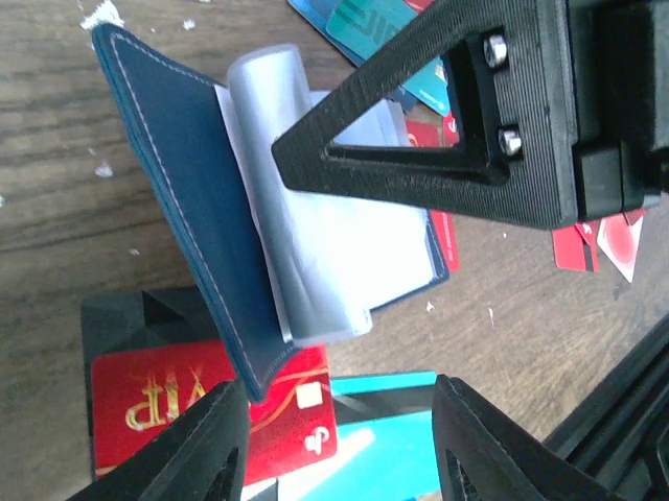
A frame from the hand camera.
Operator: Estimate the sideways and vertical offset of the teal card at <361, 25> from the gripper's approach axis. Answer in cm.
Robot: It's 1.1 centimetres right and 9.1 centimetres up.
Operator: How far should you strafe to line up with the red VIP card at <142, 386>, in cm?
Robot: Estimate: 6.6 centimetres left.
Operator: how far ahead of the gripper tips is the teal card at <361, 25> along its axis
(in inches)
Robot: Looks like 7.0 inches.
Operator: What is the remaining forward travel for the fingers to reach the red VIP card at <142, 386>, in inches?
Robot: 1.3 inches along the approach axis.
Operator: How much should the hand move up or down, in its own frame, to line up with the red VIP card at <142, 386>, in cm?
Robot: The gripper should go 2.6 centimetres down.
